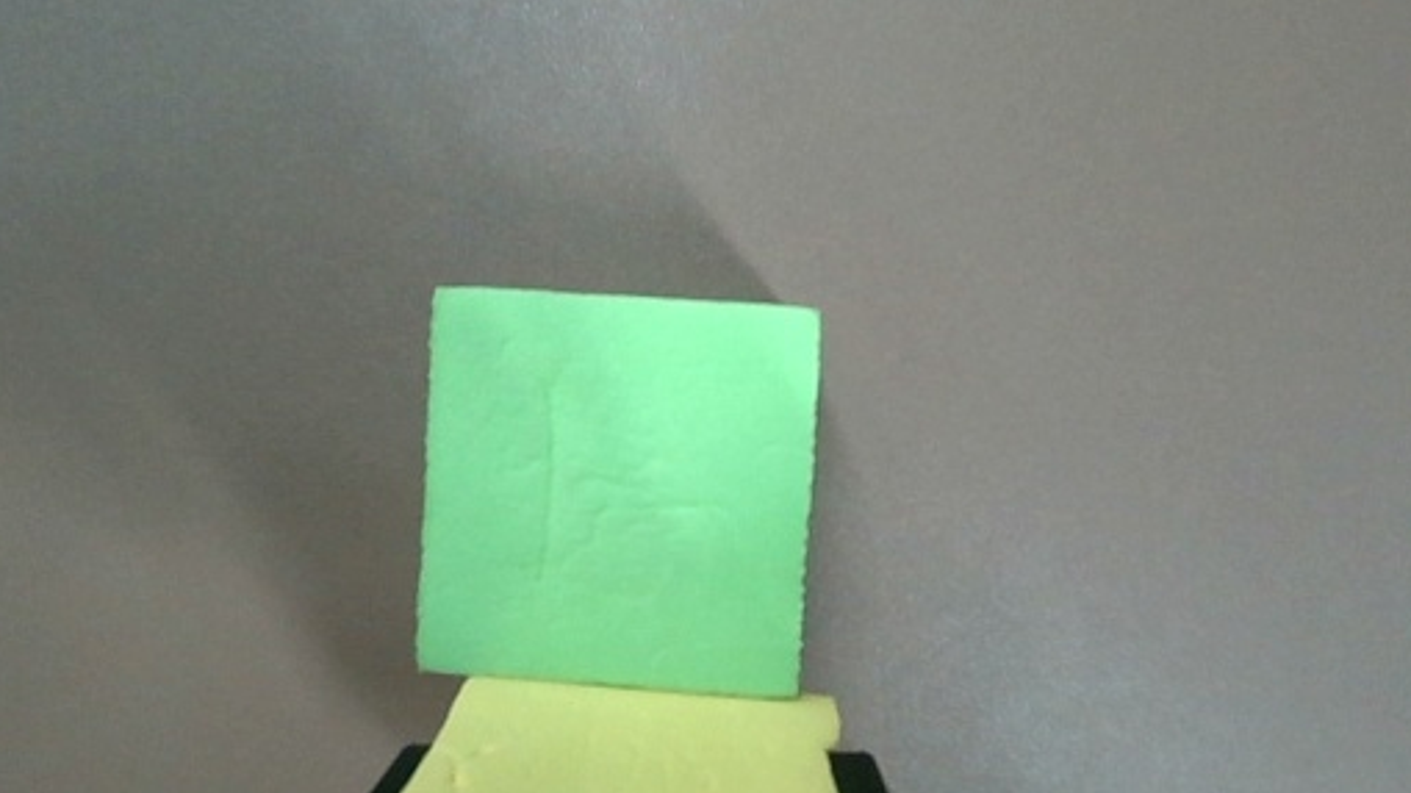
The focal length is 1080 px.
Prompt: Does the green block at (619, 445) have a width larger than 0.029 meters? (Y/N)
Response: Y

Prompt: Checking: how far is the green block at (619, 445) from my camera right now in meters?
Response: 0.164

